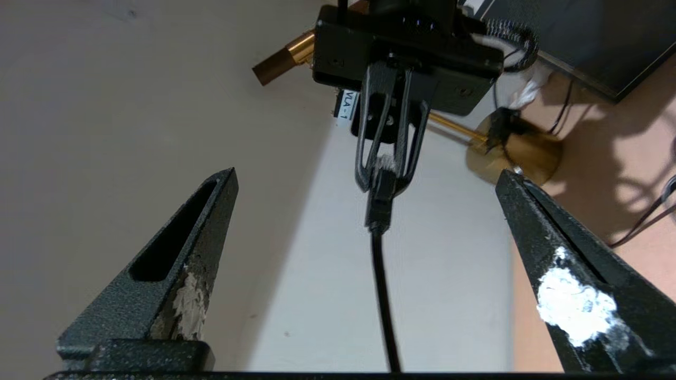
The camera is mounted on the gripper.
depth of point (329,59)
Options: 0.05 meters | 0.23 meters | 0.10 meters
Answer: 0.23 meters
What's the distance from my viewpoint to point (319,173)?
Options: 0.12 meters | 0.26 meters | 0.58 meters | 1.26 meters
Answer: 0.58 meters
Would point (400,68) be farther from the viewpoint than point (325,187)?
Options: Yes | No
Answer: No
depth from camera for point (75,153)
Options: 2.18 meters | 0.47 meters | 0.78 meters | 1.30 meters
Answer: 0.47 meters
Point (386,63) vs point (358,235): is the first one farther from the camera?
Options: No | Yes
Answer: No
